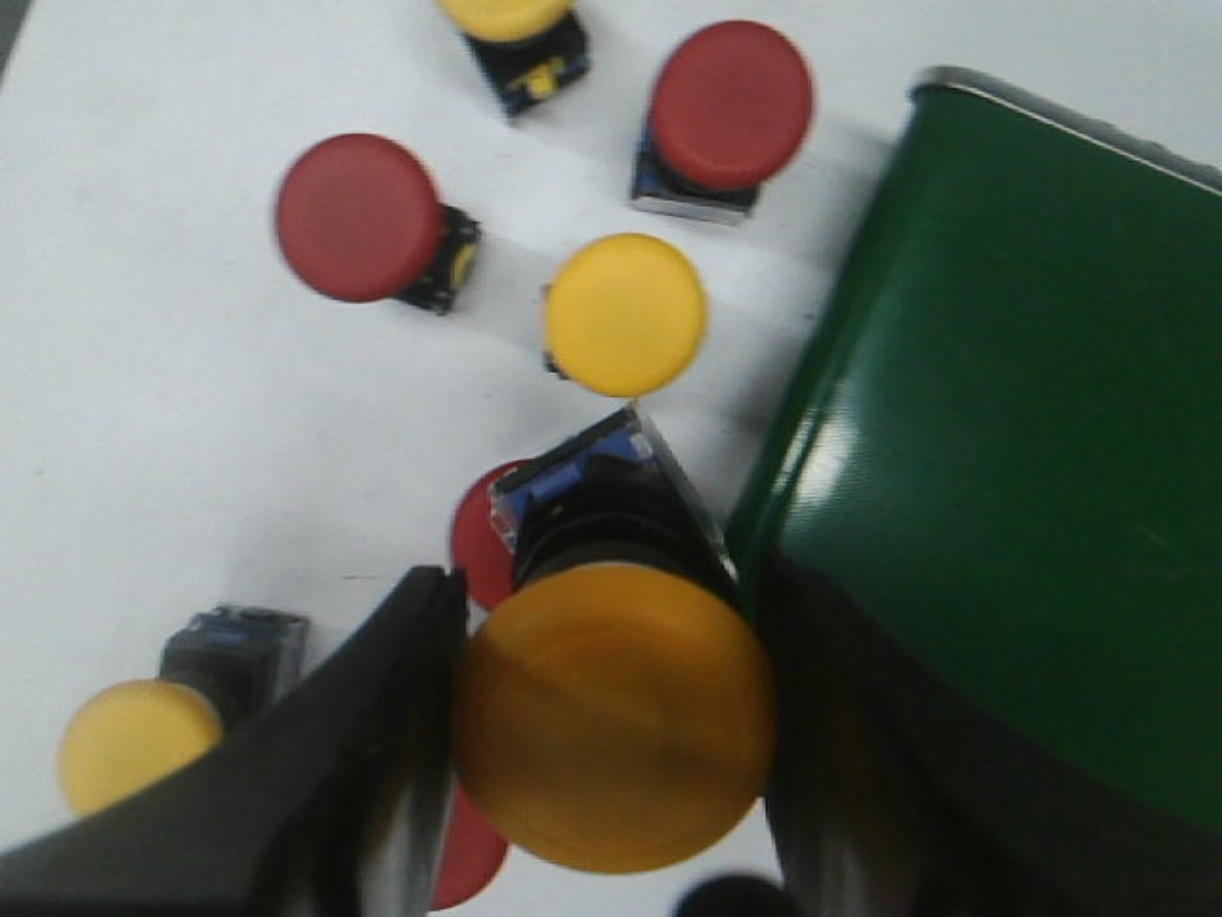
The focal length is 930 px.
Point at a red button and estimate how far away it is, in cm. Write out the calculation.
Pixel: (358, 211)
Edges: (359, 134), (359, 300)
Apparent span = 300 - 134 = 166 px
True span: about 3.7 cm
Distance = focal length * true span / apparent span = 930 * 3.7 / 166 = 20.7 cm
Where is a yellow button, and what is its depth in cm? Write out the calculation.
Pixel: (138, 730)
Edges: (59, 775), (201, 696)
Apparent span = sqrt((201 - 59)^2 + (775 - 696)^2) = 162 px
True span: about 3.7 cm
Distance = focal length * true span / apparent span = 930 * 3.7 / 162 = 21.2 cm
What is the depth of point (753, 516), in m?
0.228
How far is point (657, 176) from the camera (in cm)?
26.3
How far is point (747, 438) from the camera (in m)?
0.291
